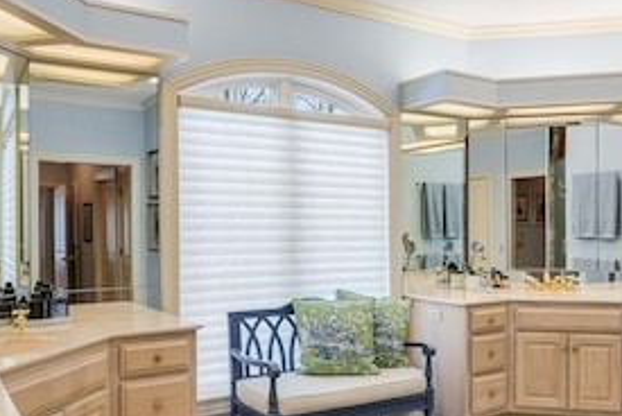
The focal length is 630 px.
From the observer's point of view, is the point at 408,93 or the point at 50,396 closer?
the point at 50,396

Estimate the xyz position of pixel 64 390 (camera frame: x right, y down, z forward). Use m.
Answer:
(-0.89, 0.66, 2.31)

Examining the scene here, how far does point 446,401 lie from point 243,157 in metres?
1.92

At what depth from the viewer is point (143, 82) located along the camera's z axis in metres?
3.30

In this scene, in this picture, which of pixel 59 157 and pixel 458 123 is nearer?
pixel 59 157

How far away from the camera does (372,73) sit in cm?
414

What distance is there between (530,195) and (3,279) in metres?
3.30

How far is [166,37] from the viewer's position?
9.99 ft

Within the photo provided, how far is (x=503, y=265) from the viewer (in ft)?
14.4

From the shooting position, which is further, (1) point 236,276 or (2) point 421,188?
(2) point 421,188

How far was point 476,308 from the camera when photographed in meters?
3.77

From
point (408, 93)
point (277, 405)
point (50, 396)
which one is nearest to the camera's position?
point (50, 396)

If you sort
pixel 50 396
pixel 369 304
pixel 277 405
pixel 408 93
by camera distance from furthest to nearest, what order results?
pixel 408 93
pixel 369 304
pixel 277 405
pixel 50 396

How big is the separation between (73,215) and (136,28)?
94 cm

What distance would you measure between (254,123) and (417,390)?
1736 millimetres

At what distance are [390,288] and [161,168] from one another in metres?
1.71

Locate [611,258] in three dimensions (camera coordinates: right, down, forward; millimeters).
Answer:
(2051, 347, 4289)

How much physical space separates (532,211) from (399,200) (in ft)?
3.23

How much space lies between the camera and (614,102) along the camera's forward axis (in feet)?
13.5

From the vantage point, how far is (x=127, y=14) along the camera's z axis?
294 cm

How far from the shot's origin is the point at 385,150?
4.16 meters

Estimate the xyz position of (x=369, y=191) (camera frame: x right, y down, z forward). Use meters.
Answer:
(0.38, -0.11, 4.10)

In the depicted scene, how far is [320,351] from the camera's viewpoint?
339 centimetres
